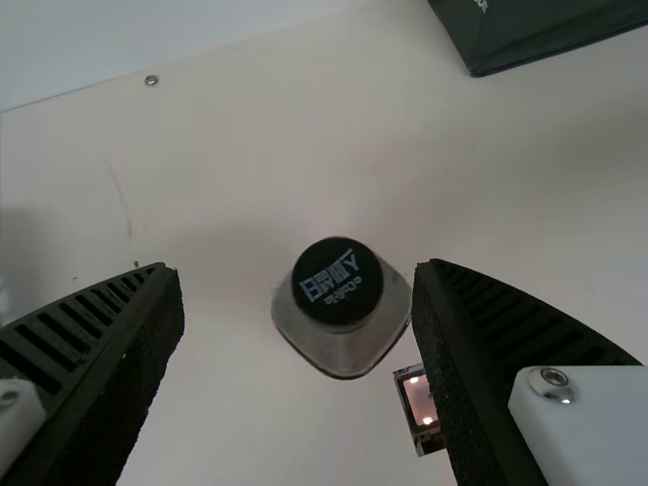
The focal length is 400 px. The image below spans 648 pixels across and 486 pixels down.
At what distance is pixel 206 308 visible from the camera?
1.091 ft

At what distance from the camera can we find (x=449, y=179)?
353mm

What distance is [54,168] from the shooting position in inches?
15.56

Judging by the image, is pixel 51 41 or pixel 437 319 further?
pixel 51 41

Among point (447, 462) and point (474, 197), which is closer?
point (447, 462)

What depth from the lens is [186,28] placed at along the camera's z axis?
40.1cm

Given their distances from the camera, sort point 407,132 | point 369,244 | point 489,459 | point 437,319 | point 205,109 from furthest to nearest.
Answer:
point 205,109
point 407,132
point 369,244
point 437,319
point 489,459

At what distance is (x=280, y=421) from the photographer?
0.298 m

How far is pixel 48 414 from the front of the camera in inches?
2.62

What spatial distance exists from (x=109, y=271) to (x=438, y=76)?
36.4cm

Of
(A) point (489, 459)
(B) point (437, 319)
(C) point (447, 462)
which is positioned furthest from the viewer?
(C) point (447, 462)

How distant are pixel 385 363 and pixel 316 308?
17.1 cm

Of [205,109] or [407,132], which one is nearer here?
[407,132]

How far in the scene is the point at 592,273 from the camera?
0.315m

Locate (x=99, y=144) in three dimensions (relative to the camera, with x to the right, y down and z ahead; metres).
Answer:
(-0.229, -0.095, 0.400)

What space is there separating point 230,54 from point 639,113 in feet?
1.330

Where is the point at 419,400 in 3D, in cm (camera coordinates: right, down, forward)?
(7.2, 12.2, 29.4)

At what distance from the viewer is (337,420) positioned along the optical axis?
0.295 metres

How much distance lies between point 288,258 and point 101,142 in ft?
0.772

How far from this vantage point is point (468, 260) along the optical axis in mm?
327

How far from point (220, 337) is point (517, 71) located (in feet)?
1.229

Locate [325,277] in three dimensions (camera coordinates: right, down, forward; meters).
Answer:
(0.001, 0.017, 0.162)

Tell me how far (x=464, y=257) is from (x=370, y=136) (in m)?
0.143
